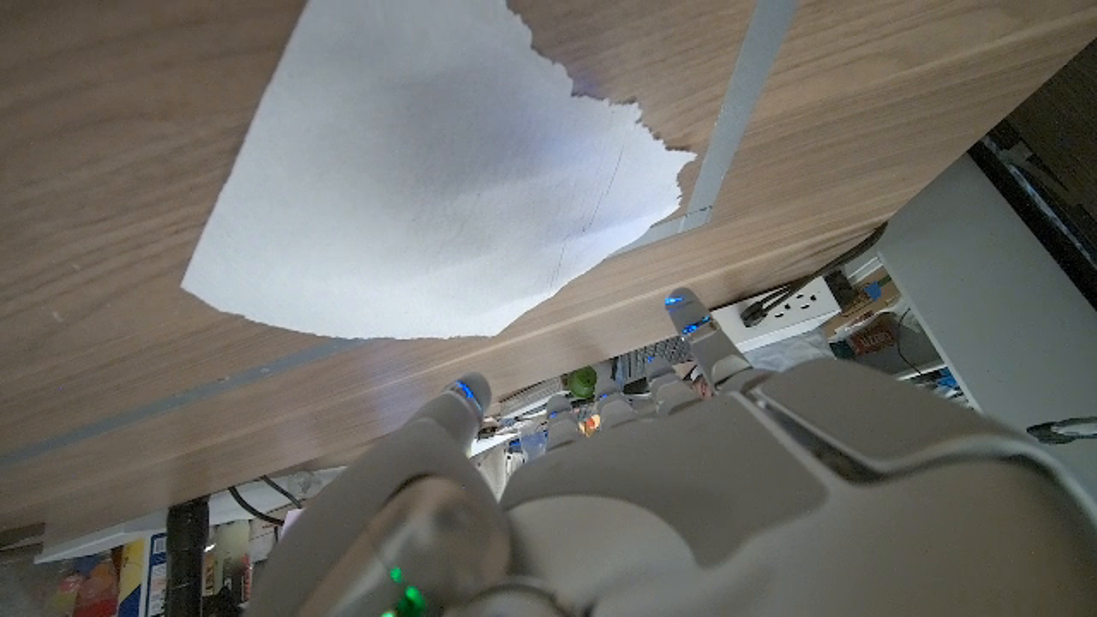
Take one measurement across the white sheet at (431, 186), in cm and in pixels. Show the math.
Real span ≈ 18.6 cm
Edge pixels: (259, 110), (599, 260)
Apparent span = √((599 - 259)² + (260 - 110)²) = 372 px
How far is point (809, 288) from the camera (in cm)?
42.4
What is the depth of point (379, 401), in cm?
39.2
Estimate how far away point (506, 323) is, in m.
0.307
